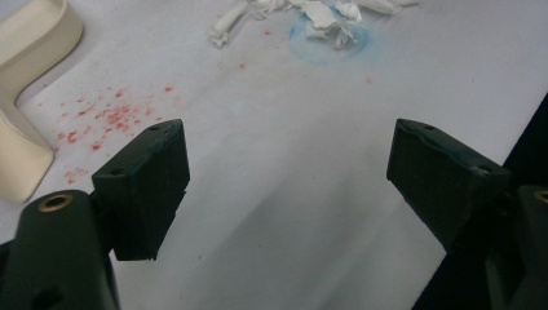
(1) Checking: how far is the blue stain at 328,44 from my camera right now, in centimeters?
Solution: 16.0 cm.
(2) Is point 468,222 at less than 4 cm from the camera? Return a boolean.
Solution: False
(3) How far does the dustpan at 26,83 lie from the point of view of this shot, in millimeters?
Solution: 185 mm.
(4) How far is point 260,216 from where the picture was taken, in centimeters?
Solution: 12.0 cm.
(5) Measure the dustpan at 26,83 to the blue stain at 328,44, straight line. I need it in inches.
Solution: 7.8 in.
